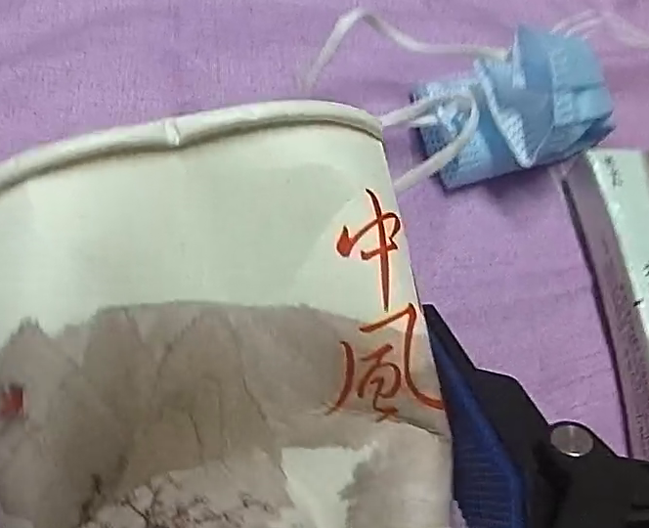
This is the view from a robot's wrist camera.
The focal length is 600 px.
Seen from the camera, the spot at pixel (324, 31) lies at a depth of 7 in.
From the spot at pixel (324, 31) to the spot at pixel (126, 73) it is 3 in.
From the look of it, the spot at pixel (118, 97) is 6 in from the camera.
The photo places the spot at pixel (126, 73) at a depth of 6 in.
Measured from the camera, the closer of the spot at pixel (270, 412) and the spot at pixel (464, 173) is the spot at pixel (270, 412).
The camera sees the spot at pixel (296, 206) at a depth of 4 in.
